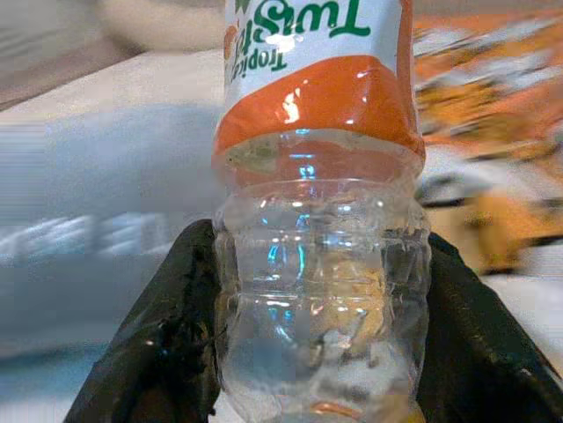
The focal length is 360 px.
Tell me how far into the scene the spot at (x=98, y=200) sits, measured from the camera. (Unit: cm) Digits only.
21.5
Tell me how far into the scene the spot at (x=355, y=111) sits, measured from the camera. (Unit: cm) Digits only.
7.0
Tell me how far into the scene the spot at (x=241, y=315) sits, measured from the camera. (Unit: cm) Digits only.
7.3
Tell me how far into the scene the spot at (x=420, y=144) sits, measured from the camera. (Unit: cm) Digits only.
8.1
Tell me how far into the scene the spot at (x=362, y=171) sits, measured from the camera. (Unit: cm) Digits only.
7.3
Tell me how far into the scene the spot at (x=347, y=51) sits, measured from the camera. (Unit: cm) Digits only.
7.2
